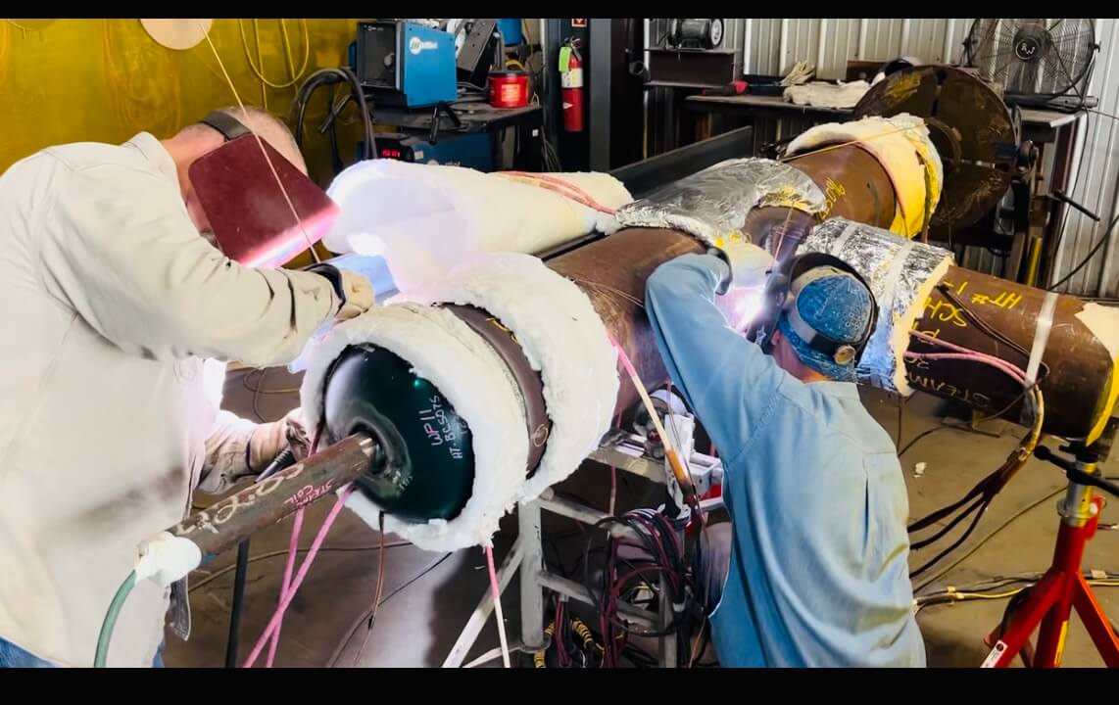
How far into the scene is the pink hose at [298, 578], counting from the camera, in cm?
209.2 centimeters

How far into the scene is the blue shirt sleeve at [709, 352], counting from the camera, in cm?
246.3 centimeters

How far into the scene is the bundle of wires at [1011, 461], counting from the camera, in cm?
283.1 centimeters

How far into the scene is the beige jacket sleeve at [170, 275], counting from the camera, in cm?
227.3 centimeters

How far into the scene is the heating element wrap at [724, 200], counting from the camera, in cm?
313.9 centimeters

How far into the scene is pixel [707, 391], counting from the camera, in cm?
248.9 centimeters

